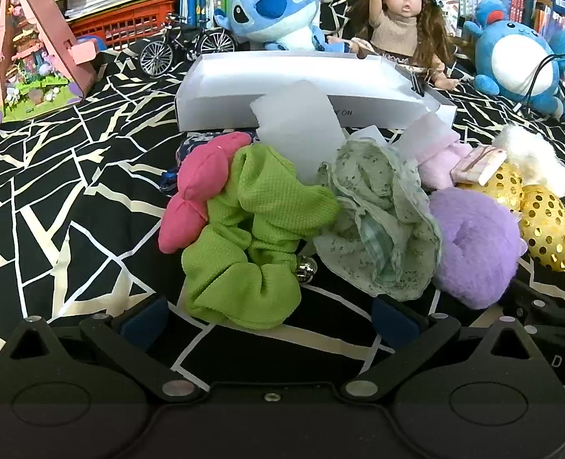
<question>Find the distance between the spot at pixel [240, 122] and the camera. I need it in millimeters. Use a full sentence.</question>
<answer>From the look of it, the spot at pixel [240, 122] is 287mm from the camera.</answer>
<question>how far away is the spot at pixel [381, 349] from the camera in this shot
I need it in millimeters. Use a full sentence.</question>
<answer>The spot at pixel [381, 349] sits 139mm from the camera.</answer>
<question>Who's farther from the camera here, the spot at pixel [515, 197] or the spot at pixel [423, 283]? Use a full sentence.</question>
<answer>Measured from the camera, the farther of the spot at pixel [515, 197] and the spot at pixel [423, 283] is the spot at pixel [515, 197].</answer>
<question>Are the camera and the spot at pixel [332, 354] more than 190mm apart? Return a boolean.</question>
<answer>False</answer>
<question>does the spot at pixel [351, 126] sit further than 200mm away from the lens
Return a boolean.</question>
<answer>True</answer>
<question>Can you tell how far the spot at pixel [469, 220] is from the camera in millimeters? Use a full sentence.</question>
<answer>The estimated depth of the spot at pixel [469, 220] from the camera is 160mm.</answer>
